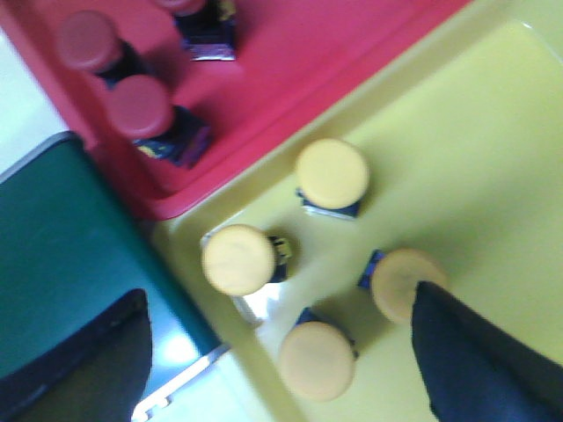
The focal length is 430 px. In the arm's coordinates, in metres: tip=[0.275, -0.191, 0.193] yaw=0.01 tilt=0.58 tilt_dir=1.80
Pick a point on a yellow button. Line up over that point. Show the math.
Yellow button: pixel (331, 169)
Spot straight below the gripper: (328, 302)
Offset right in the picture ~ 0.010 m
Offset up in the picture ~ 0.070 m
Picture right, in the arm's axes = (cos(yaw), sin(yaw)) = (cos(0.01), sin(0.01)) = (1.000, 0.010)
Picture up, in the arm's axes = (-sin(yaw), cos(yaw)) = (-0.010, 1.000)
Move = offset right * picture right + offset up * picture up = 0.010 * (1.000, 0.010) + 0.070 * (-0.010, 1.000) = (0.009, 0.070) m
Goal = tip + move = (0.275, -0.191) + (0.009, 0.070) = (0.284, -0.121) m
Distance to move = sqrt(0.009**2 + 0.070**2) = 0.071 m
Lined up before the move (within 0.02 m)? 0.071 >= 0.02, so no
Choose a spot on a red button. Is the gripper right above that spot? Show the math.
Red button: pixel (139, 107)
Spot straight below the gripper: (328, 302)
Offset right in the picture ~ -0.095 m
Offset up in the picture ~ 0.110 m
Picture right, in the arm's axes = (cos(yaw), sin(yaw)) = (cos(0.01), sin(0.01)) = (1.000, 0.010)
Picture up, in the arm's axes = (-sin(yaw), cos(yaw)) = (-0.010, 1.000)
Move = offset right * picture right + offset up * picture up = -0.095 * (1.000, 0.010) + 0.110 * (-0.010, 1.000) = (-0.096, 0.109) m
Goal = tip + move = (0.275, -0.191) + (-0.096, 0.109) = (0.179, -0.082) m
Distance to move = sqrt((-0.096)**2 + 0.109**2) = 0.145 m
Lined up (within 0.02 m)? 0.145 >= 0.02, so no
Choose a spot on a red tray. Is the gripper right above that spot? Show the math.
Red tray: pixel (305, 52)
Spot straight below the gripper: (328, 302)
Offset right in the picture ~ -0.007 m
Offset up in the picture ~ 0.179 m
Picture right, in the arm's axes = (cos(yaw), sin(yaw)) = (cos(0.01), sin(0.01)) = (1.000, 0.010)
Picture up, in the arm's axes = (-sin(yaw), cos(yaw)) = (-0.010, 1.000)
Move = offset right * picture right + offset up * picture up = -0.007 * (1.000, 0.010) + 0.179 * (-0.010, 1.000) = (-0.009, 0.179) m
Goal = tip + move = (0.275, -0.191) + (-0.009, 0.179) = (0.266, -0.012) m
Distance to move = sqrt((-0.009)**2 + 0.179**2) = 0.179 m
Lined up (within 0.02 m)? 0.179 >= 0.02, so no
